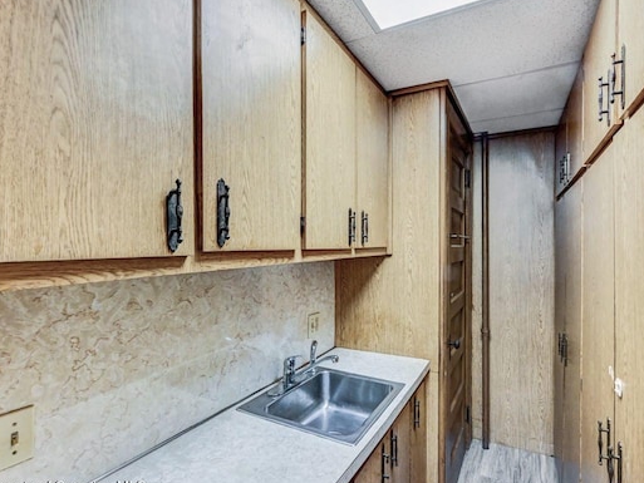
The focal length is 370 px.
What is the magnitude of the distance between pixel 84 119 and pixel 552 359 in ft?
9.95

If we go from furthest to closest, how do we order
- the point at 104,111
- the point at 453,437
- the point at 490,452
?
the point at 490,452, the point at 453,437, the point at 104,111

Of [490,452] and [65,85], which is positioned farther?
[490,452]

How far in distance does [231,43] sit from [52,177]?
0.57 meters

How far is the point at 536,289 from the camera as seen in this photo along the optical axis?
2659 mm

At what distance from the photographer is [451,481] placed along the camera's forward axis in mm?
2160

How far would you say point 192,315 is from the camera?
1.27m

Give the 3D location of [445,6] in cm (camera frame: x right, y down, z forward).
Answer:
(43, -82, 127)

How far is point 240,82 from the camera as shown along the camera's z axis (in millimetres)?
980

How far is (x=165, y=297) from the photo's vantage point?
3.87 ft

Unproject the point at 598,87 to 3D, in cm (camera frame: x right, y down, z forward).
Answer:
(92, -51, 120)

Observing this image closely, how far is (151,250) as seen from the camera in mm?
752

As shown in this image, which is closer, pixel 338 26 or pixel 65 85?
pixel 65 85

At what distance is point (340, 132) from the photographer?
149 centimetres

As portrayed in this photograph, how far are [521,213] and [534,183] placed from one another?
23 centimetres

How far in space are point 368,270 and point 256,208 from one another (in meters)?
1.13

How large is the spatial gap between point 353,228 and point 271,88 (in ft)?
2.28

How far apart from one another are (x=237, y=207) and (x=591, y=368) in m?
1.37

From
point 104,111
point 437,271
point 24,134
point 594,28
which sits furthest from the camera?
point 437,271

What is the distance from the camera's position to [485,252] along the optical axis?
9.20ft

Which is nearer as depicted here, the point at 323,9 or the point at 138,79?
the point at 138,79

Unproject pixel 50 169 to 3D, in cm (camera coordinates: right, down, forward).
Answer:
(-43, -11, 60)

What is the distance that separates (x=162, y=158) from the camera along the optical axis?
0.77 metres
